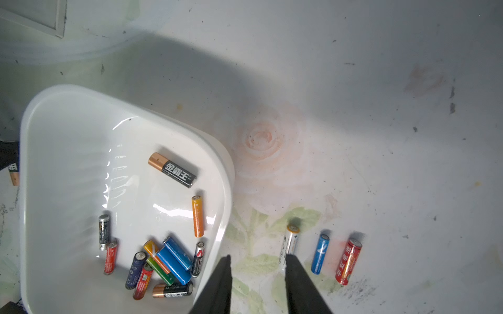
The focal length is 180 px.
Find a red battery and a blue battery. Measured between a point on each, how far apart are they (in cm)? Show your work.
Red battery: at (349, 260), depth ≈ 19.0 cm
Blue battery: at (321, 252), depth ≈ 19.4 cm
Difference across the image ≈ 2.9 cm
Depth difference = 19.4 − 19.0 = 0.4 cm
Total distance = √(difference across the image² + depth difference²) = √(2.9² + 0.4²) = 2.9 cm
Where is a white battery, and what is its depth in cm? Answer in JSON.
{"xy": [290, 239], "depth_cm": 18.9}
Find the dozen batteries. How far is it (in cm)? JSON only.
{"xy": [168, 260], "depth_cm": 21.0}
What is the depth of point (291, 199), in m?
0.194
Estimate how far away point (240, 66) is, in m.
0.169
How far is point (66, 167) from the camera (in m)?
0.163
